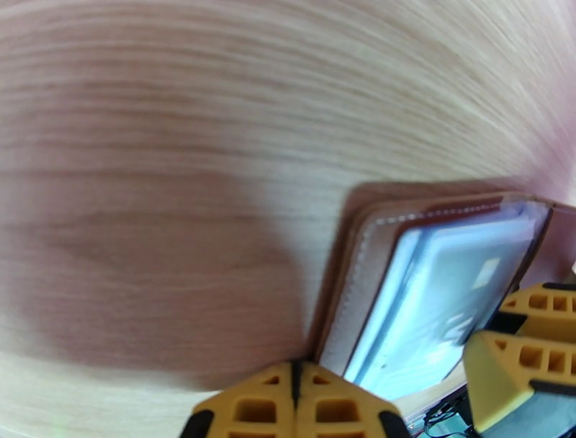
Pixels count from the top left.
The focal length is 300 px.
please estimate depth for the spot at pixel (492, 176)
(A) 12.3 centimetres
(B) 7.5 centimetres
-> B
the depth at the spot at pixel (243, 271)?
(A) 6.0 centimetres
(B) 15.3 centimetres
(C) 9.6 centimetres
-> A
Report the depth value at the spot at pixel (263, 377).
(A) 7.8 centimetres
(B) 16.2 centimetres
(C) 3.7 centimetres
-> A
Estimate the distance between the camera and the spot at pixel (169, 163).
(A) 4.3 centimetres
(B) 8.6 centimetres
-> A
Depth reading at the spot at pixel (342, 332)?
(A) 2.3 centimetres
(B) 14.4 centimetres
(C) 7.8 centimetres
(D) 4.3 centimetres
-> C
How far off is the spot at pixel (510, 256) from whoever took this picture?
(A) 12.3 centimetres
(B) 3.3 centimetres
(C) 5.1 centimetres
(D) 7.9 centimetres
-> D
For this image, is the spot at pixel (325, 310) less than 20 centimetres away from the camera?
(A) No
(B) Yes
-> B
